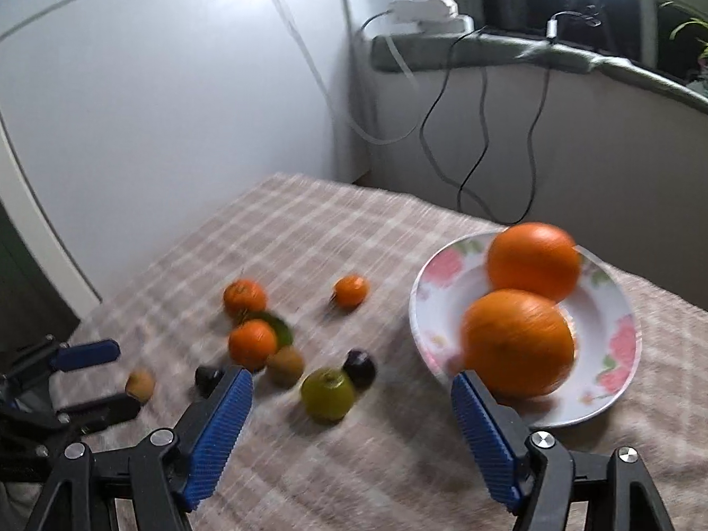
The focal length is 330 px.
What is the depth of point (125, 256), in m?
0.377
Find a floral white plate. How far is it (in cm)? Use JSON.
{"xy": [451, 281], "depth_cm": 24.7}
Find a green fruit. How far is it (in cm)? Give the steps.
Pixel: (327, 394)
Edges: (301, 395), (355, 395)
Size in the image = 355 − 301 = 54 px
Actual size ≈ 3.4 cm
Distance from the camera = focal length × actual size ÷ size in the image = 330 × 3.4 ÷ 54 = 20.8 cm
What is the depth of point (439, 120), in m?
0.538
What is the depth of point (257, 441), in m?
0.194
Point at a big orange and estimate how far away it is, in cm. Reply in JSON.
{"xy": [519, 346], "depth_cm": 14.3}
